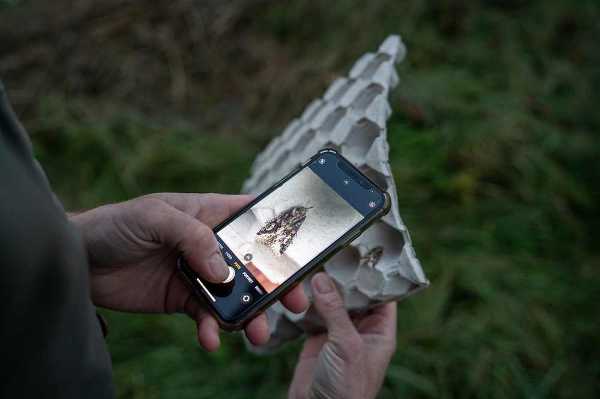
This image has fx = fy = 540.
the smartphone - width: 6.0 cm
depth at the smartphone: 35.2 cm
